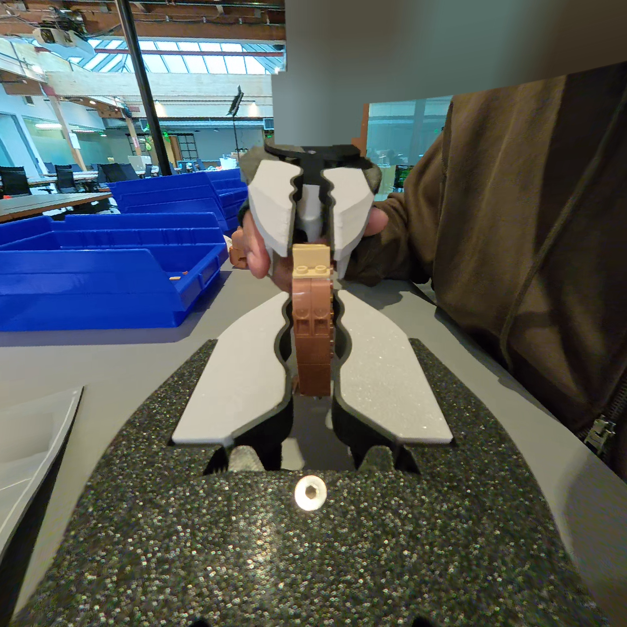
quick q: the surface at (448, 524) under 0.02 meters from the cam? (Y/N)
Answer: N
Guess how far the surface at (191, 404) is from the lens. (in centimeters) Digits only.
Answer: 7.1
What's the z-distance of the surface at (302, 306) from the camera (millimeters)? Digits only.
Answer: 111
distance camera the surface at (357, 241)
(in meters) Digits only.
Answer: 0.133
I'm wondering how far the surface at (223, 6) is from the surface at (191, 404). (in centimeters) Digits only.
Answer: 646.8
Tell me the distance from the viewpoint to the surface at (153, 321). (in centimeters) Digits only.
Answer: 31.6
